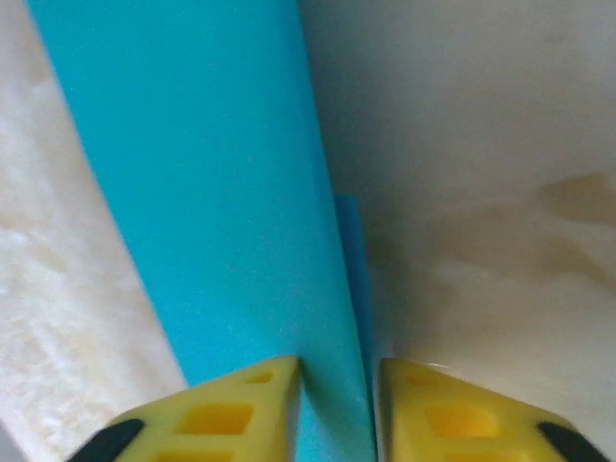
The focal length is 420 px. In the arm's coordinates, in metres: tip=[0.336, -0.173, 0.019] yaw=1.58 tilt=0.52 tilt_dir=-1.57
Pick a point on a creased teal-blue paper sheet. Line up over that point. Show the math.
Creased teal-blue paper sheet: pixel (177, 58)
Spot straight below the gripper: (340, 378)
Error right in the picture ≈ -0.035 m
Error up in the picture ≈ 0.064 m
Picture right, in the arm's axes = (cos(yaw), sin(yaw)) = (cos(1.58), sin(1.58)) = (-0.009, 1.000)
Picture up, in the arm's axes = (-sin(yaw), cos(yaw)) = (-1.000, -0.009)
Move = error right × picture right + error up × picture up = -0.035 × (-0.009, 1.000) + 0.064 × (-1.000, -0.009) = (-0.064, -0.036) m
Goal = tip + move = (0.336, -0.173) + (-0.064, -0.036) = (0.272, -0.209) m
Length of the move = √((-0.064)² + (-0.036)²) = 0.073 m
Lined up before the move (within 0.02 m)? 0.073 ≥ 0.02, so no
